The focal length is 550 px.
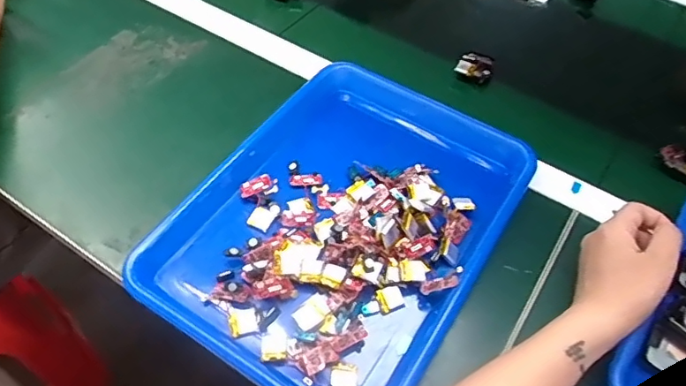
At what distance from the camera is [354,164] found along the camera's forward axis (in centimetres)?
52.5

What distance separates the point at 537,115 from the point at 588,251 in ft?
0.655

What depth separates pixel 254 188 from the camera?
19.87 inches

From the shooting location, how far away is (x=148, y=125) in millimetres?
582

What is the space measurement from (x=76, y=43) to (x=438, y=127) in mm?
422

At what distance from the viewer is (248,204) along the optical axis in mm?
506

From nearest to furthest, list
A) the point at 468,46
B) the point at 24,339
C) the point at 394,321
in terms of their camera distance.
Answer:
the point at 394,321 → the point at 24,339 → the point at 468,46

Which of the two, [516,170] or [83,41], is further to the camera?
[83,41]

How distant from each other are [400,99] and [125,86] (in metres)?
0.296

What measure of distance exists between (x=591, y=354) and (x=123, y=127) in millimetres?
482

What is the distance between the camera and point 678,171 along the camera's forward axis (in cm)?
54.3

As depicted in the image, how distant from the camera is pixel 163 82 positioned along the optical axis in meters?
0.601

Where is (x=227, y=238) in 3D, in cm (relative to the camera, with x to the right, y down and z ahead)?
(-10.4, 4.1, 49.7)

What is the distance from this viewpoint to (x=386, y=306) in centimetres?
45.0

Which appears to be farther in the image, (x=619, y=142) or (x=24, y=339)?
(x=24, y=339)

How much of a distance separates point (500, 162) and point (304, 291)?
0.231 m

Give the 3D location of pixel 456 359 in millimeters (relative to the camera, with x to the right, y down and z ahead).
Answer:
(91, 134, 442)

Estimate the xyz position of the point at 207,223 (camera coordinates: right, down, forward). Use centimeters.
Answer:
(-12.2, 2.7, 49.7)

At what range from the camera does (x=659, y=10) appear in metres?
0.684

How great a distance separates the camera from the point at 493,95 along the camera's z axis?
0.617 metres

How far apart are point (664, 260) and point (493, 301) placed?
0.133 meters

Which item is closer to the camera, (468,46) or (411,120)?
(411,120)

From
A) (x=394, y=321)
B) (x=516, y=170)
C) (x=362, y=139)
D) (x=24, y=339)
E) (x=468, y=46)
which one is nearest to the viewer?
(x=394, y=321)
